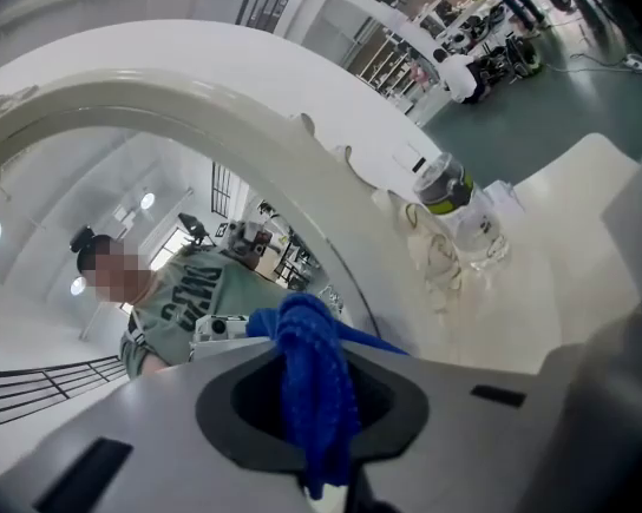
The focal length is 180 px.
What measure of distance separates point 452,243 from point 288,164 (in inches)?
8.92

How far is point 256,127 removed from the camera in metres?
0.128

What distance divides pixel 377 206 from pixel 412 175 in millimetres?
74

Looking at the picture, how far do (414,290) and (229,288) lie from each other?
49.7 centimetres

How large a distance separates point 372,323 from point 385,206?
0.388 ft

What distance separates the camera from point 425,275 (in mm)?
194

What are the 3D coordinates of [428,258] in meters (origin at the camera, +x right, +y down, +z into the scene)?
(0.124, 0.003, 0.192)

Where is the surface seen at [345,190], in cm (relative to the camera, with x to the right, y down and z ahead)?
(2.2, -5.9, 15.3)

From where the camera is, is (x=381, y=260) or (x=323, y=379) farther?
(x=381, y=260)

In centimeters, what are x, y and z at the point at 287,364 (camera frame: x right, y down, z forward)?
(-1.6, 5.5, 8.2)

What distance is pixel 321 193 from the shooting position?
15.3 cm

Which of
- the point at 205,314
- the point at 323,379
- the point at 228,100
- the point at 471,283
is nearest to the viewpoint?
the point at 323,379

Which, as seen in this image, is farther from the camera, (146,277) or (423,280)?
(146,277)

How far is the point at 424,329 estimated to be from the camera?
14.8 centimetres

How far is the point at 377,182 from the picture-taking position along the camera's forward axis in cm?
20.9

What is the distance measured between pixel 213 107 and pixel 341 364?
0.218 metres

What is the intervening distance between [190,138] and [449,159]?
0.263m

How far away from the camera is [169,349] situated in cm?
34.7

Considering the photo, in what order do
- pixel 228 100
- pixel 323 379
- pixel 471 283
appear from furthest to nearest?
pixel 471 283
pixel 228 100
pixel 323 379

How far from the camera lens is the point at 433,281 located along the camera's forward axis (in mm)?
198

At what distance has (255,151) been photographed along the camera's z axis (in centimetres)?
14.0

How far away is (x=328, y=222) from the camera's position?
0.517 ft

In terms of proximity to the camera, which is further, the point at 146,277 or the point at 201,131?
the point at 146,277
